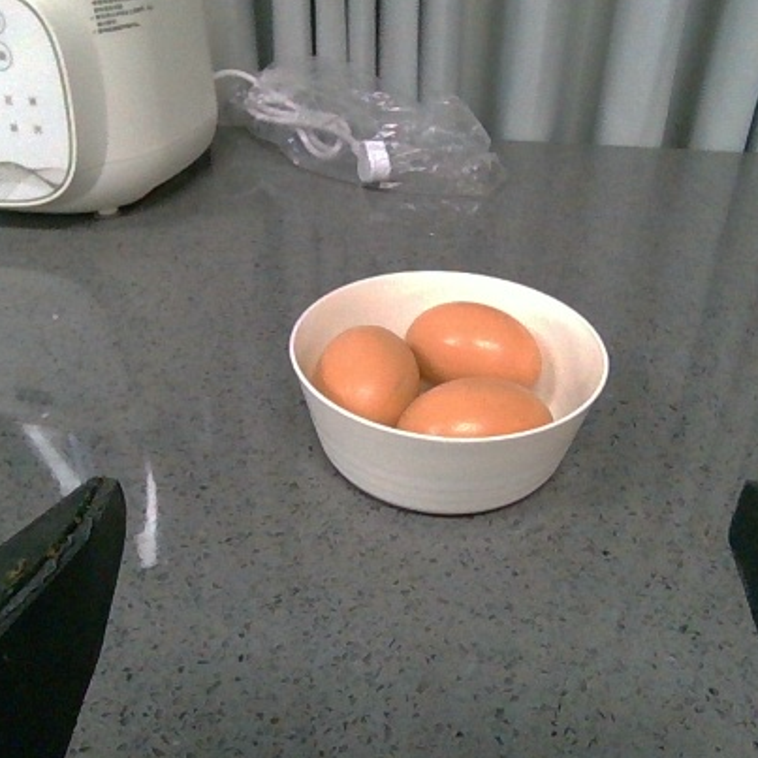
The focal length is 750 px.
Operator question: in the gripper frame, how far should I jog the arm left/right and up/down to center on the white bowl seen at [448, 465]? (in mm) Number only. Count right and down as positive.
[+22, +90]
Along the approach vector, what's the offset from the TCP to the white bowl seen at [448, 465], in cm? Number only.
11.6
